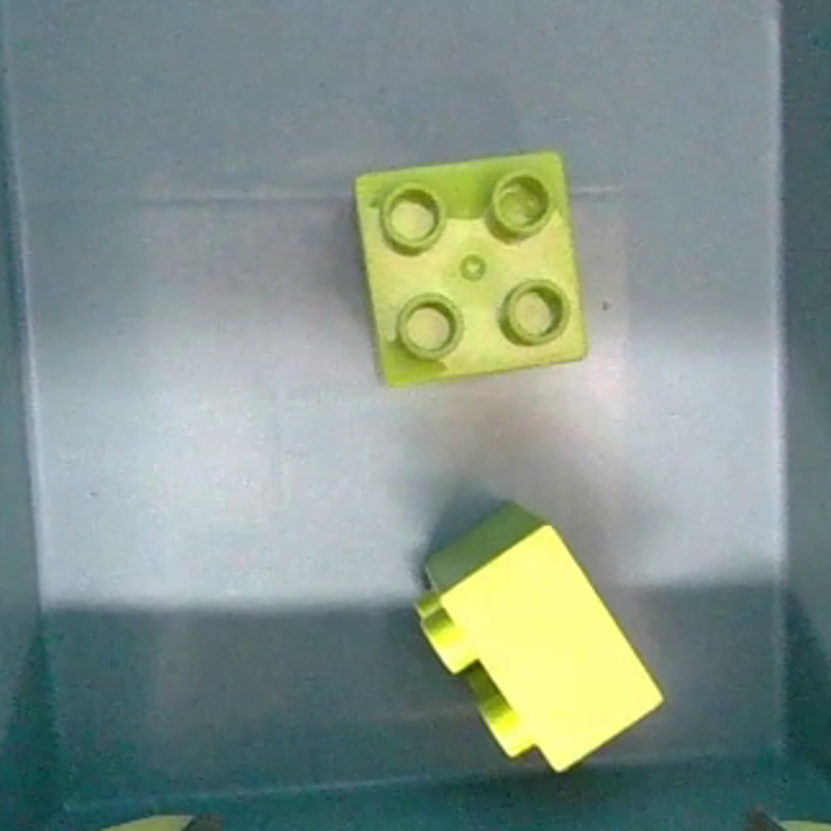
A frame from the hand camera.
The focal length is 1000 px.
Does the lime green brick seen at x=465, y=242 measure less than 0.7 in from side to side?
No.
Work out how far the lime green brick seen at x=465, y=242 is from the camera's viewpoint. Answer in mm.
Approx. 148 mm.
